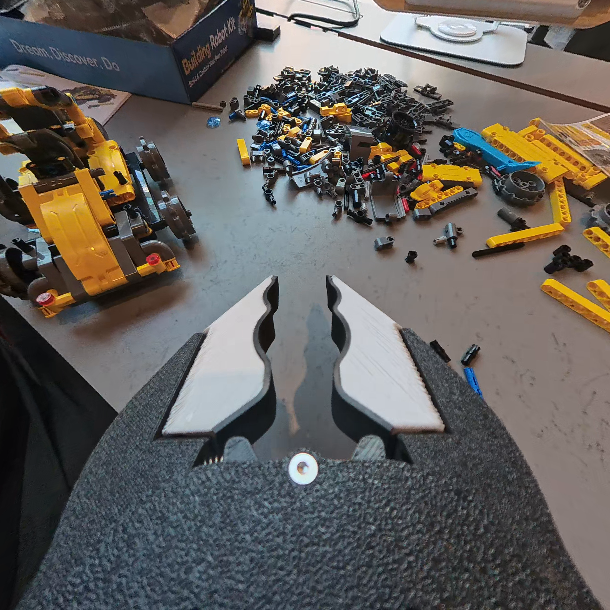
camera depth of the surface at 607,570 - 123 millimetres
the surface at 437,231 camera distance - 227 millimetres
camera-to-surface at 556,337 distance - 181 millimetres
the surface at 33,450 camera depth - 218 millimetres
depth reading for the surface at 237,116 - 305 millimetres
the surface at 18,390 z-depth - 234 millimetres
the surface at 237,116 / the surface at 190,80 distance - 69 millimetres
range to the surface at 190,80 - 304 millimetres
